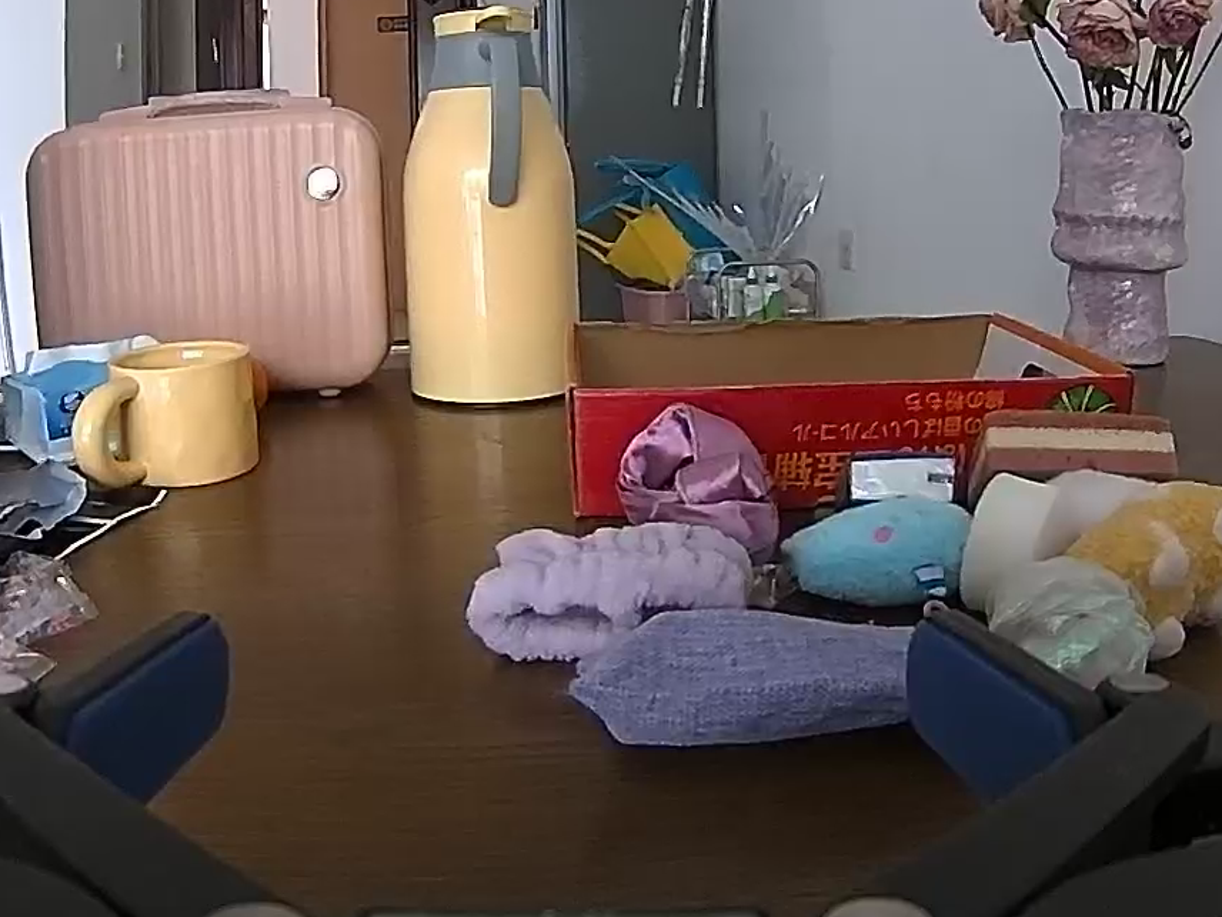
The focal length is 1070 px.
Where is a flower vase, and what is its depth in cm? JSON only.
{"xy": [1121, 236], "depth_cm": 89.6}
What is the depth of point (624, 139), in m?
3.462
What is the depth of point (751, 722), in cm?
31.3
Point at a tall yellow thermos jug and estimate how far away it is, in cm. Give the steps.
Pixel: (487, 172)
Opposite edges: (405, 208), (572, 202)
Span in the image = sqrt((572 - 405)^2 + (208 - 202)^2) = 167 px
Real span ≈ 13.2 cm
Distance = focal length * real span / span in the image = 1070 * 13.2 / 167 = 84.6 cm
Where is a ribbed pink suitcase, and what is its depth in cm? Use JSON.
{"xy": [209, 210], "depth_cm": 82.1}
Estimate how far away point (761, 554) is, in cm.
46.4
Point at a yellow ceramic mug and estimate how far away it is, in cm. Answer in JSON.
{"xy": [169, 416], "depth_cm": 62.8}
